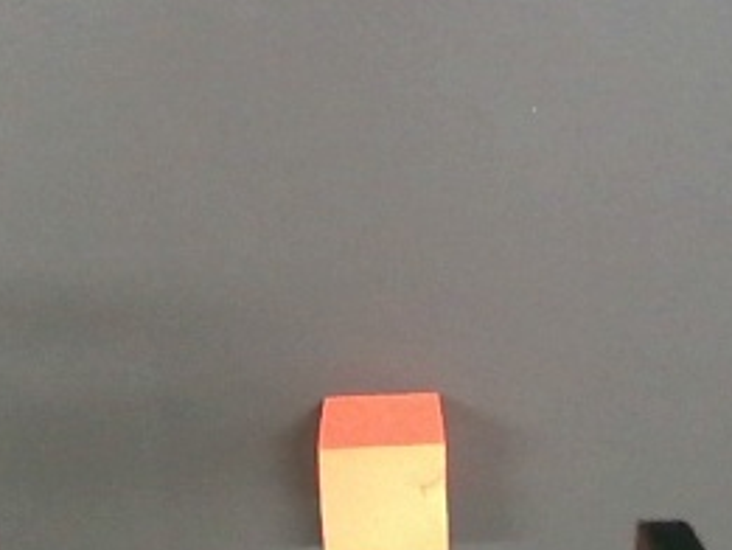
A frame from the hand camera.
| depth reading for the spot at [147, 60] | 527mm |
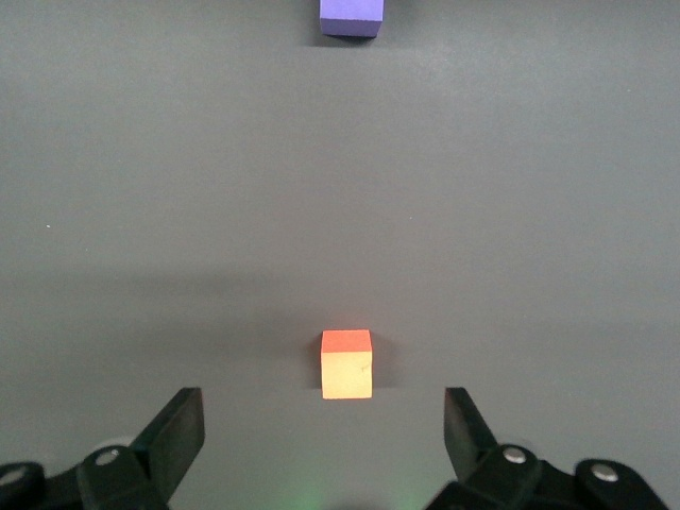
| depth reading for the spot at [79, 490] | 99mm |
